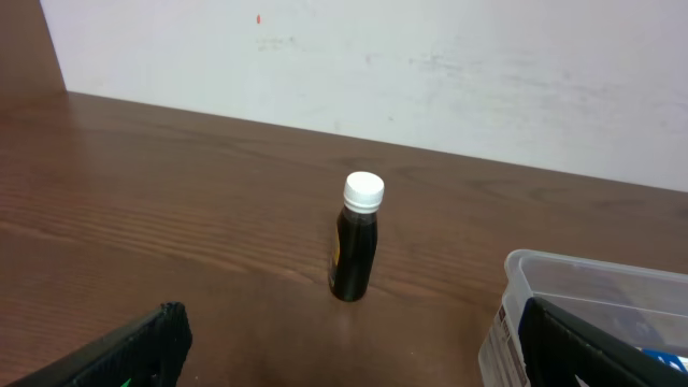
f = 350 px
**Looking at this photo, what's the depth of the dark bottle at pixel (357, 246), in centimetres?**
roughly 27.7 centimetres

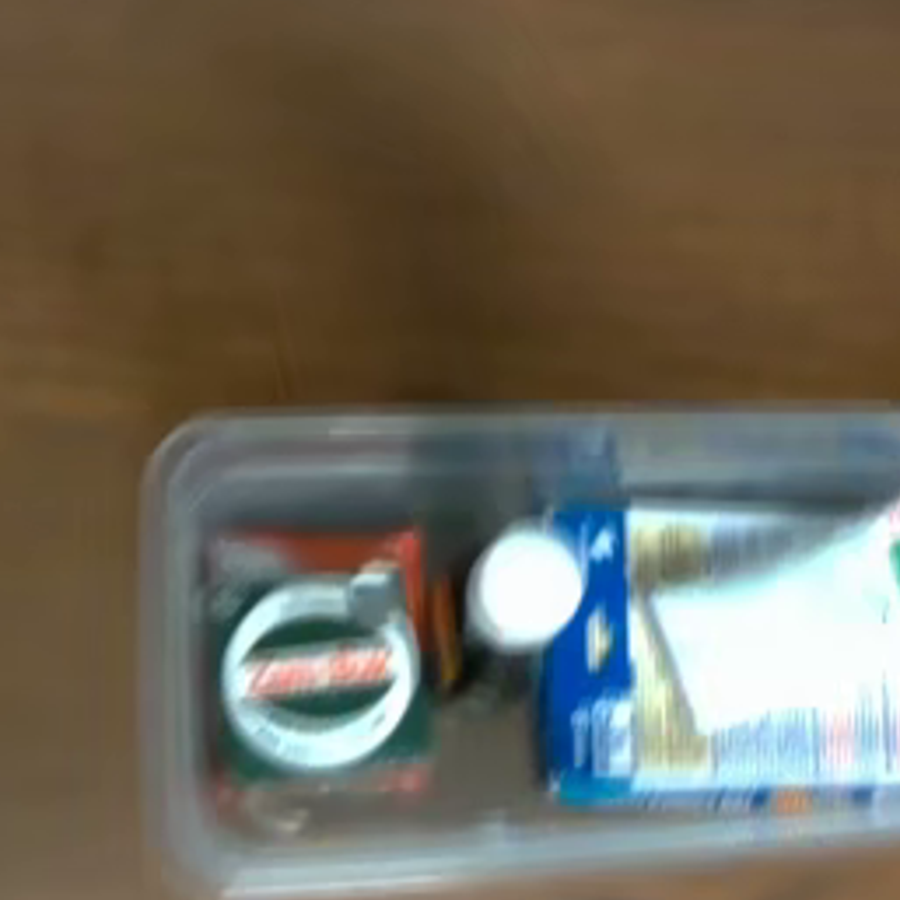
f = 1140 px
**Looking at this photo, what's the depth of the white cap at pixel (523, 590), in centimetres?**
roughly 32.7 centimetres

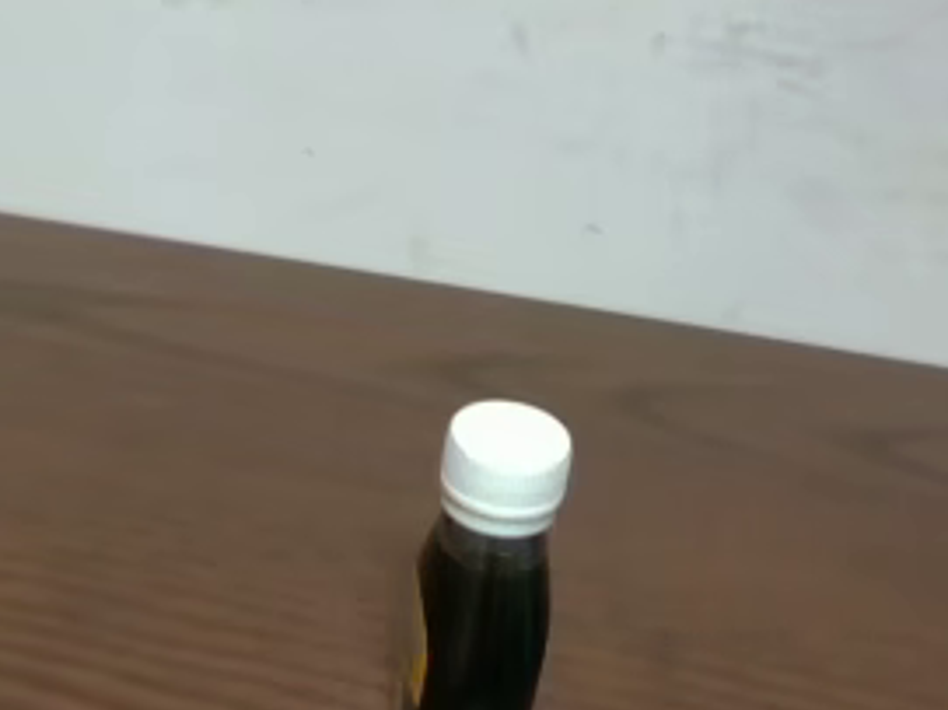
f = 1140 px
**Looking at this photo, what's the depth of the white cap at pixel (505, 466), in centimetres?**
roughly 25.9 centimetres

